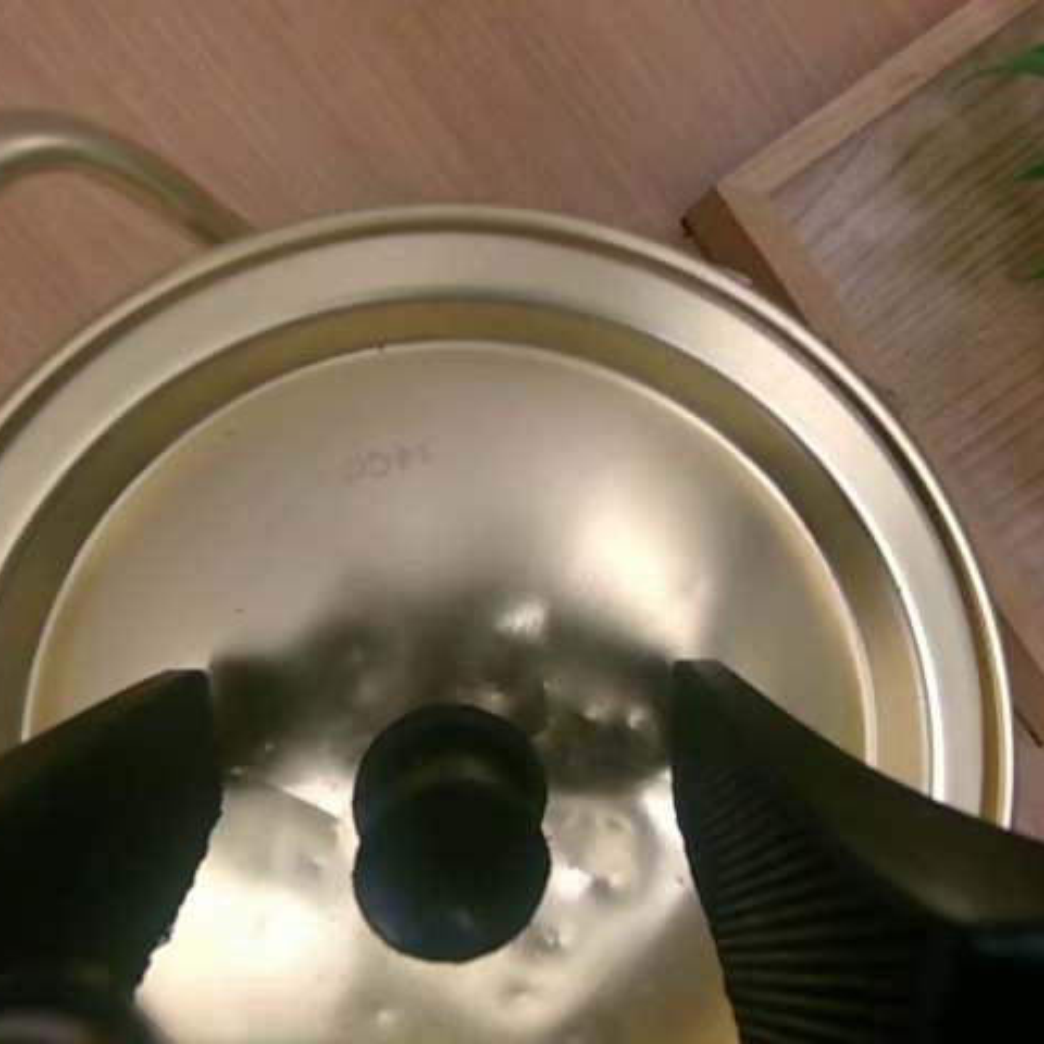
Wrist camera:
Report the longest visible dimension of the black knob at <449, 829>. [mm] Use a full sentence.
A ruler laid along the black knob at <449, 829> would read about 34 mm.

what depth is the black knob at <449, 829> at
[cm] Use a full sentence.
The black knob at <449, 829> is at a depth of 9.9 cm.

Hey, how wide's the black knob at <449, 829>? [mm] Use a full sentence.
The black knob at <449, 829> measures 23 mm across.

